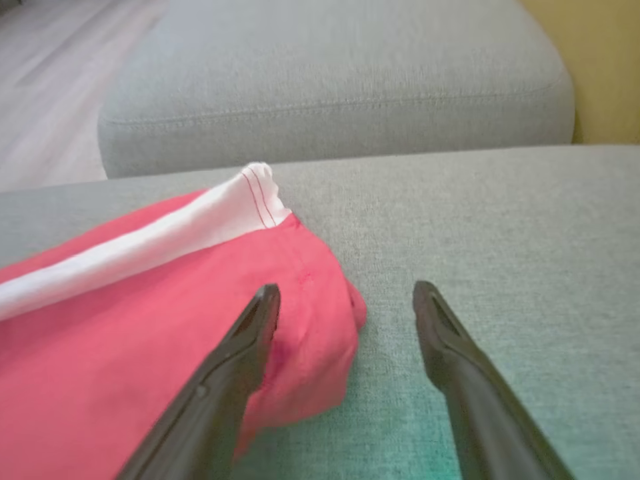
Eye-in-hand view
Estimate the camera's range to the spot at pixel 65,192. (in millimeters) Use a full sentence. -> The estimated depth of the spot at pixel 65,192 from the camera is 252 mm.
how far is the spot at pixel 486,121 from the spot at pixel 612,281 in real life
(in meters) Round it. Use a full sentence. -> The segment joining the spot at pixel 612,281 and the spot at pixel 486,121 has a length of 0.23 m.
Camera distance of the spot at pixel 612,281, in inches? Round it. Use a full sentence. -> From the lens, the spot at pixel 612,281 is about 6 in away.
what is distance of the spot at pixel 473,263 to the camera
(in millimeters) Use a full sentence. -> Measured from the camera, the spot at pixel 473,263 is 163 mm away.
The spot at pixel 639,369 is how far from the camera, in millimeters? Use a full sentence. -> From the viewpoint of this photo, the spot at pixel 639,369 is 121 mm away.
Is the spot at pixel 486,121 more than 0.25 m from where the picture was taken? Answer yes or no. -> Yes.
